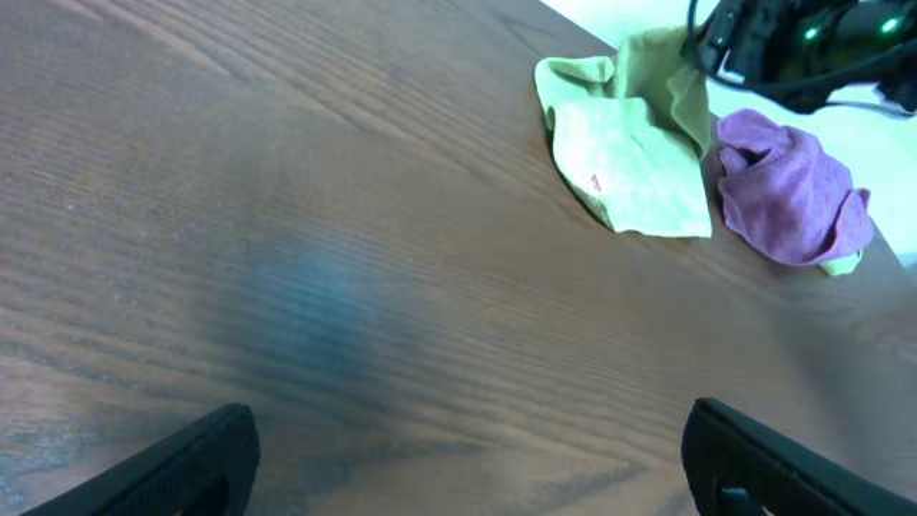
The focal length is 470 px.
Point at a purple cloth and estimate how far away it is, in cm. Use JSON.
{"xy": [794, 207], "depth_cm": 54.8}
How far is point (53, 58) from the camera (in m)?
0.215
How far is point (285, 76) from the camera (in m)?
0.286
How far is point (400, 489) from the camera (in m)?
0.202
